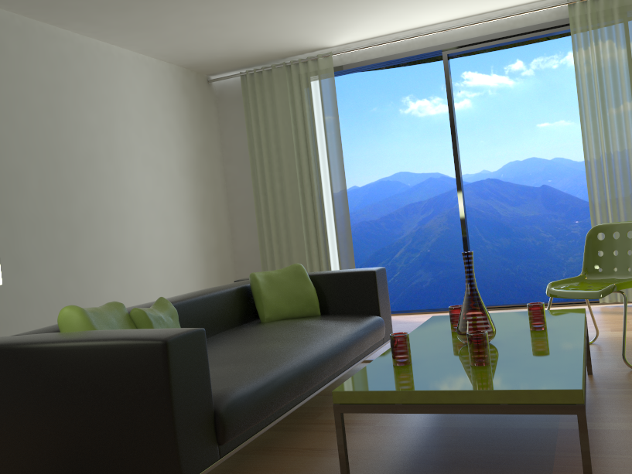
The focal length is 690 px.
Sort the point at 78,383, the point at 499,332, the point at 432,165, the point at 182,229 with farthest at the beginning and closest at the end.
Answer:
1. the point at 432,165
2. the point at 182,229
3. the point at 499,332
4. the point at 78,383

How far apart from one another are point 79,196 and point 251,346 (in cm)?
242

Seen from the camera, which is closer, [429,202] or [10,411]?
[10,411]

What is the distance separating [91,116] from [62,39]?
611 mm

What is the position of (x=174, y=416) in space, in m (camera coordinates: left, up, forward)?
(0.45, -0.57, 2.14)

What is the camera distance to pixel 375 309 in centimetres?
430

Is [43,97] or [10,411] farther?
[43,97]

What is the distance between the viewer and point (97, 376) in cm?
223

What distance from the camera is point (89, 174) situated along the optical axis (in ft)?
17.3

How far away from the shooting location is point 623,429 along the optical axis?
2741mm

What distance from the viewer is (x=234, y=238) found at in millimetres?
7269

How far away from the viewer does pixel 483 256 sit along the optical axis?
40.7ft

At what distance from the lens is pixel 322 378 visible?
3203mm

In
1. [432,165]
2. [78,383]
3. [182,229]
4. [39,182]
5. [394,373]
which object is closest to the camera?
[78,383]

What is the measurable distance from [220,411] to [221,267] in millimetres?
4696

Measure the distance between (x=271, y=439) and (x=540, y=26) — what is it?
4593 mm

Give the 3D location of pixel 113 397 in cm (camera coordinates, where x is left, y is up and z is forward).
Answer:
(66, -52, 221)

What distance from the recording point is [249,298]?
170 inches

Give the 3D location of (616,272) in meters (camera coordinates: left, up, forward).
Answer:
(-1.79, -0.21, 4.15)

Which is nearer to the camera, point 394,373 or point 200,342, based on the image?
point 200,342

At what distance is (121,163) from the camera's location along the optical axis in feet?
18.5

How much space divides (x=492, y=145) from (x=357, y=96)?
2562 mm

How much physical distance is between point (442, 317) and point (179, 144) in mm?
3577
